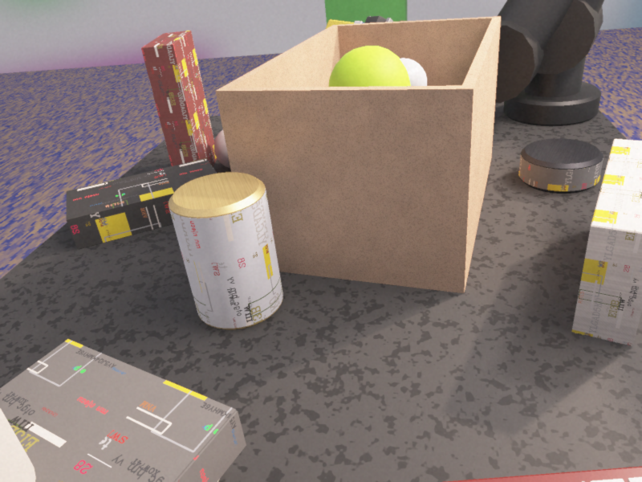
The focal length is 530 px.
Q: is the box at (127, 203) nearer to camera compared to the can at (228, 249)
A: no
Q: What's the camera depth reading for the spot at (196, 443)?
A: 0.271 m
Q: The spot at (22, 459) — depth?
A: 0.253 m
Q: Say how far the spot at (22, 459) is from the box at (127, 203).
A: 0.360 m
